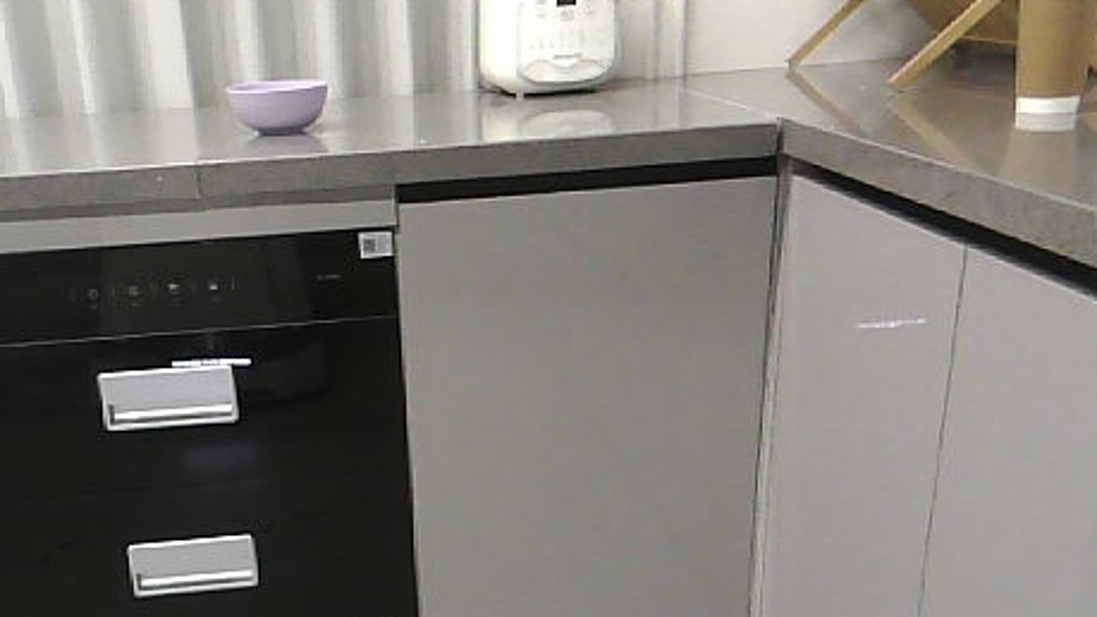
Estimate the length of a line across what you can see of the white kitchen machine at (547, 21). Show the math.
Actual size ≈ 20.7 cm
Edge pixels: (479, 21), (617, 21)
Size in the image = 617 − 479 = 138 px
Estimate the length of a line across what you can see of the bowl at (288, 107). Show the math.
Actual size ≈ 11.9 cm
Edge pixels: (230, 107), (323, 107)
Size in the image = 323 − 230 = 93 px
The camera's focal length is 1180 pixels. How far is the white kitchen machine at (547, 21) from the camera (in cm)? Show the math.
Depth = focal length × actual size ÷ size in the image = 1180 × 20.7 ÷ 138 = 177.0 cm
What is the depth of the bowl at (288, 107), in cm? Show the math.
Depth = focal length × actual size ÷ size in the image = 1180 × 11.9 ÷ 93 = 151.0 cm
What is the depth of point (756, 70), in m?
1.929
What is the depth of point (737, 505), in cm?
156.8
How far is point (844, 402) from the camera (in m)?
1.293
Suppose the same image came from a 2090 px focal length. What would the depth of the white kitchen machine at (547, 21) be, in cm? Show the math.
Depth = focal length × actual size ÷ size in the image = 2090 × 20.7 ÷ 138 = 313.5 cm
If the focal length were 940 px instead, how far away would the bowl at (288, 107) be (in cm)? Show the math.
Depth = focal length × actual size ÷ size in the image = 940 × 11.9 ÷ 93 = 120.3 cm
